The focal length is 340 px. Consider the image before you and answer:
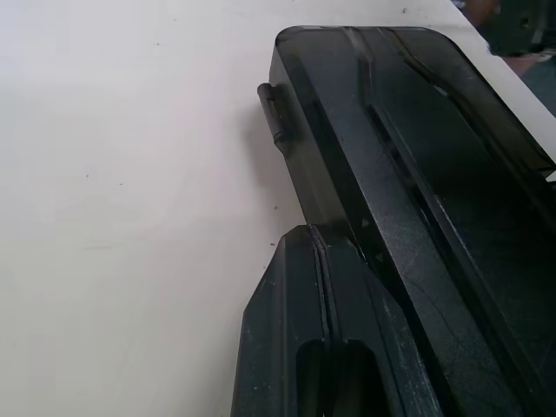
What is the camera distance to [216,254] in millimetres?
102

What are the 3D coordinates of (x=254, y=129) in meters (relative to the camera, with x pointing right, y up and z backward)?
(-0.009, 0.031, -0.132)

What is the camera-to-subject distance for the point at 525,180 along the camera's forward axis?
0.330 ft

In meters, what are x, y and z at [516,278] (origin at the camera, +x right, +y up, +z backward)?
(0.057, -0.016, -0.081)

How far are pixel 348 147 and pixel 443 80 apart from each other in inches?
2.24

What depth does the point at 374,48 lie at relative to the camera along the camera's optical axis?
0.419 feet

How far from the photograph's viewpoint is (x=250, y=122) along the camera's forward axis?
0.133 m

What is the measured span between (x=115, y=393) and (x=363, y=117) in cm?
9.9

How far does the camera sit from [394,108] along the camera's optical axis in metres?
0.110

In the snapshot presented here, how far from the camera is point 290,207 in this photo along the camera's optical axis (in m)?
0.116

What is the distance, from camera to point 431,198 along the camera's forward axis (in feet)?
0.295

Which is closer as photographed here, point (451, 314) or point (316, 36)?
point (451, 314)

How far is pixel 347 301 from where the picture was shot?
0.211 ft

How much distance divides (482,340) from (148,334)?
0.078 m

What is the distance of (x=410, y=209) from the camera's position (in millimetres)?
87

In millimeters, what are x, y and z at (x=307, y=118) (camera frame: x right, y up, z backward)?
(9, 28, -102)

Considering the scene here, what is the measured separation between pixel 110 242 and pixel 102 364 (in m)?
0.033

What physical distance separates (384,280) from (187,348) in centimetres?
5.2

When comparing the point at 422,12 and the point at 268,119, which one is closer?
the point at 268,119

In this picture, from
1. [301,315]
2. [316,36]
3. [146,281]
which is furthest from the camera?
[316,36]

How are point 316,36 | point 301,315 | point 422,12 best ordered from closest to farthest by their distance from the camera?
1. point 301,315
2. point 316,36
3. point 422,12

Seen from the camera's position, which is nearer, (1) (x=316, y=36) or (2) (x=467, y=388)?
(2) (x=467, y=388)
